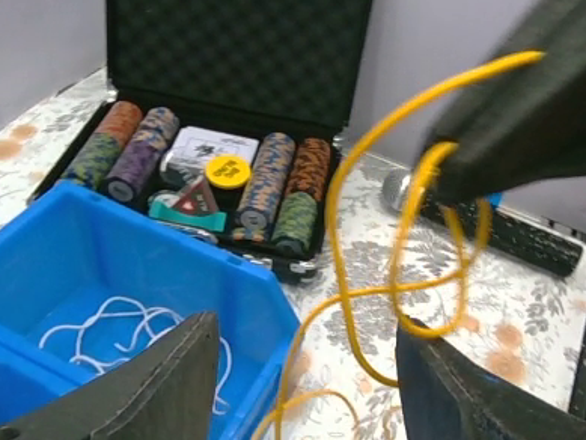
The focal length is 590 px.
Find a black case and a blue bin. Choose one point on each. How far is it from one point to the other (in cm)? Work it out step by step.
Black case: at (238, 26), depth ≈ 67.0 cm
Blue bin: at (77, 249), depth ≈ 52.7 cm
Difference in the image plane ≈ 28.5 cm
Depth difference = 67.0 - 52.7 = 14.3 cm
Total distance = sqrt(difference in the image plane^2 + depth difference^2) = sqrt(28.5^2 + 14.3^2) = 31.9 cm
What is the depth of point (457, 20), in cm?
66.3
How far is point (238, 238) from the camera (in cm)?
58.0
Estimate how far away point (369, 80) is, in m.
0.754
